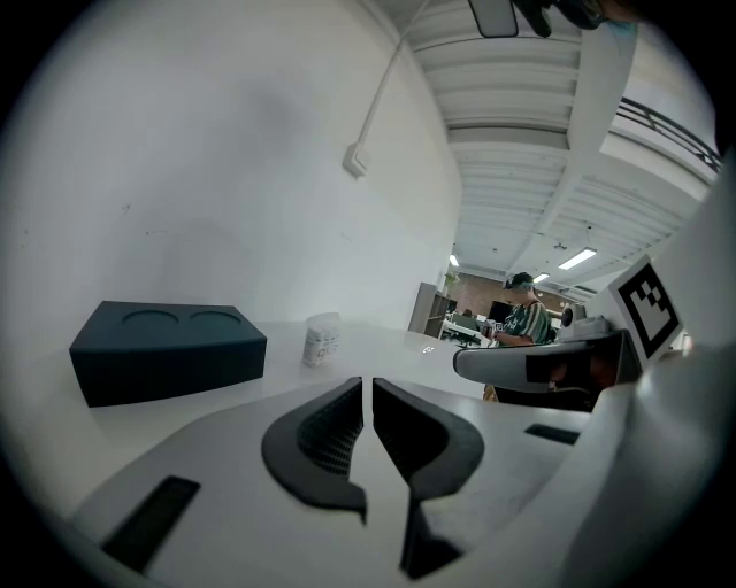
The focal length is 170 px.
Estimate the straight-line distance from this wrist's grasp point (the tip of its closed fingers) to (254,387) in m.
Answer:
0.211

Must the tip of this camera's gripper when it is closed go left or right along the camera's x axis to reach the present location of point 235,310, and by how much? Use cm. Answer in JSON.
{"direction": "left", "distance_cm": 26.0}

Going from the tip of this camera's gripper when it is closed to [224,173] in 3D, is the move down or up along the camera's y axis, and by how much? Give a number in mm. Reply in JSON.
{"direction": "up", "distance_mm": 309}

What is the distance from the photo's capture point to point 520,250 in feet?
9.942

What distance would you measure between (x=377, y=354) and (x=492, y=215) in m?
3.123

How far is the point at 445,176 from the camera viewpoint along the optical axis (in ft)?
4.334

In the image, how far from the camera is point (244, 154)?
0.277 m

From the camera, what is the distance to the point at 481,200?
2.126m

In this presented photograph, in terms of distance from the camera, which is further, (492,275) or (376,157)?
(492,275)

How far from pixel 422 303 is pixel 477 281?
4029 millimetres

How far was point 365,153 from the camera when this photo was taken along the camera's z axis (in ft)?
1.639

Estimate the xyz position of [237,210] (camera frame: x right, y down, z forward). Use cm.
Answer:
(-28.9, -18.6, 31.3)

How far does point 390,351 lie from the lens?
507mm

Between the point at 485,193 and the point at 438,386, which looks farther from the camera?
the point at 485,193

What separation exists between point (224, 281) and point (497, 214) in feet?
10.984

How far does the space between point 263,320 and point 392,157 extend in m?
0.851

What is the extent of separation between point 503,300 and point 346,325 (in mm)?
5084

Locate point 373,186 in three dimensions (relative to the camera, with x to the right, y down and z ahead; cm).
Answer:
(2.4, -43.5, 63.8)

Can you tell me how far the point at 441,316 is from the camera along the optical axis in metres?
1.741

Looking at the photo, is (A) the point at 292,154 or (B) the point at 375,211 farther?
(B) the point at 375,211

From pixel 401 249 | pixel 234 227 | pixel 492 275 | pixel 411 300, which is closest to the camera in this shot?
pixel 234 227

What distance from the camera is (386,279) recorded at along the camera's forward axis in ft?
2.982

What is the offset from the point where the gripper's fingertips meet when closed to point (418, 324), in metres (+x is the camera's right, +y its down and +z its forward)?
(0.395, 0.192, 1.227)

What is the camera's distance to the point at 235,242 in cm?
33.0

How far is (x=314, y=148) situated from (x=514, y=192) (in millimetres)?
2602

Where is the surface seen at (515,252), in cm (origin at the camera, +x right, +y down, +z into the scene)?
(334.4, -94.1, 316.2)

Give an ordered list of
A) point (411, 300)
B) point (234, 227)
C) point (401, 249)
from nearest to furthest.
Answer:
1. point (234, 227)
2. point (401, 249)
3. point (411, 300)
